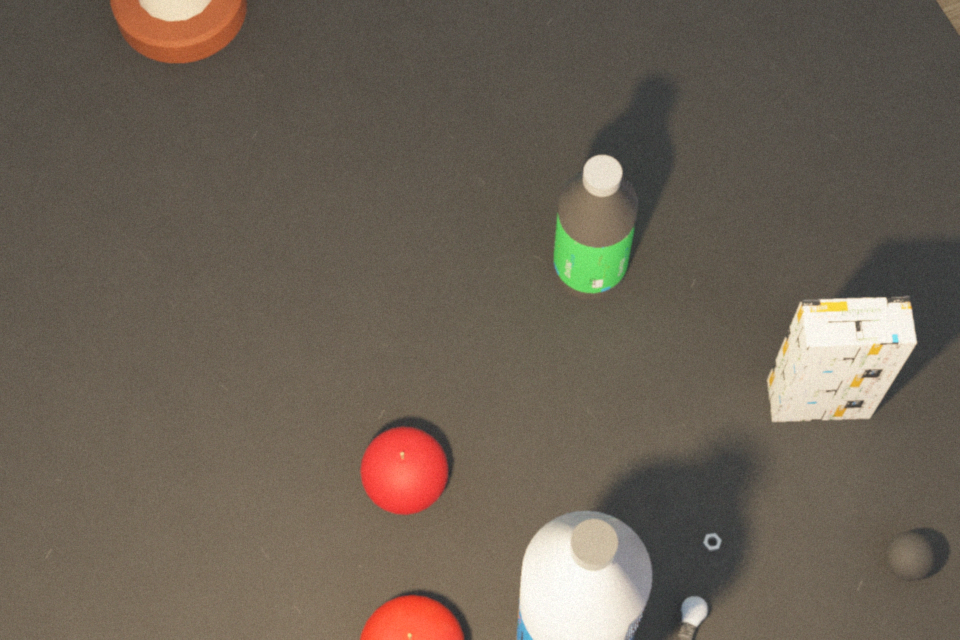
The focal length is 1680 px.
(1) distance from camera to the bottle at x=594, y=230 (centimetres)? Use a full sentence.
Solution: From the lens, the bottle at x=594, y=230 is about 136 centimetres away.
(2) Estimate the camera's range to the box at x=840, y=358. Give it in centimetres. Use a full sentence.
Solution: In this image, the depth of the box at x=840, y=358 is roughly 130 centimetres.
(3) Any idea how far the box at x=840, y=358 is from the bottle at x=594, y=230 (centimetres)? Use a full sentence.
Solution: The segment joining the box at x=840, y=358 and the bottle at x=594, y=230 has a length of 22 centimetres.
(4) What's the depth of the bulb at x=692, y=616 in this frame (centimetres)? Use a full sentence.
Solution: The estimated depth of the bulb at x=692, y=616 from the camera is 134 centimetres.
(5) Give the depth of the point at x=884, y=346 relative to the camera. Give it in centimetres. Use a full sentence.
Solution: In camera coordinates, the point at x=884, y=346 has a depth of 128 centimetres.
